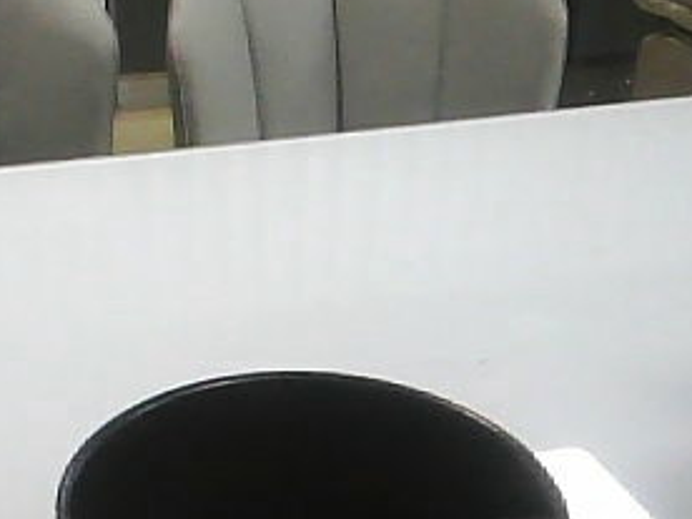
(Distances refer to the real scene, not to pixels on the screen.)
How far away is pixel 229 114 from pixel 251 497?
93.7cm

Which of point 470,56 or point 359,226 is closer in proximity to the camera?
point 359,226

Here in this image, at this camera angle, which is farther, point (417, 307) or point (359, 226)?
point (359, 226)

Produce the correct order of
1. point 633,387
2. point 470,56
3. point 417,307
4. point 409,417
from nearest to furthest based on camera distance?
point 409,417
point 633,387
point 417,307
point 470,56

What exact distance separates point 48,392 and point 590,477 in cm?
27.6

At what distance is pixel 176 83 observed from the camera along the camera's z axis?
1.337 metres

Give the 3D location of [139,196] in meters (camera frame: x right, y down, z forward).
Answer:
(-0.152, -0.047, 0.896)

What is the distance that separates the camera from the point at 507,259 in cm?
81.9

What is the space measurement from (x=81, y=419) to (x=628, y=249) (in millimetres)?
399

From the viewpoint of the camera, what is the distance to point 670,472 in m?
0.596

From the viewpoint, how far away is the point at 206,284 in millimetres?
766

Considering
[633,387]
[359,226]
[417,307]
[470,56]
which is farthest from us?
[470,56]

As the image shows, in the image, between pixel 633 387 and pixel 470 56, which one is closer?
pixel 633 387

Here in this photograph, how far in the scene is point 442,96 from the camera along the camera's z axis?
4.972 ft

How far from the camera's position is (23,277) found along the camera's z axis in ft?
2.504

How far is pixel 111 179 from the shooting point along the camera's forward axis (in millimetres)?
927

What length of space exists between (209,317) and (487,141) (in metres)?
0.385

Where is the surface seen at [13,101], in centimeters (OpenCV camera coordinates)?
(-37.0, -17.8, 134.9)

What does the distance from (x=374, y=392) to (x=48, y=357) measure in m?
0.263

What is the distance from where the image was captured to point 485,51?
1486mm

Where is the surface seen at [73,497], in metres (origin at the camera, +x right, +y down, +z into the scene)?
(-0.092, 0.081, 0.408)

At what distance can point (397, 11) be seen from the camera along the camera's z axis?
4.903 feet

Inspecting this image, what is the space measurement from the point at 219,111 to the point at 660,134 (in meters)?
0.513
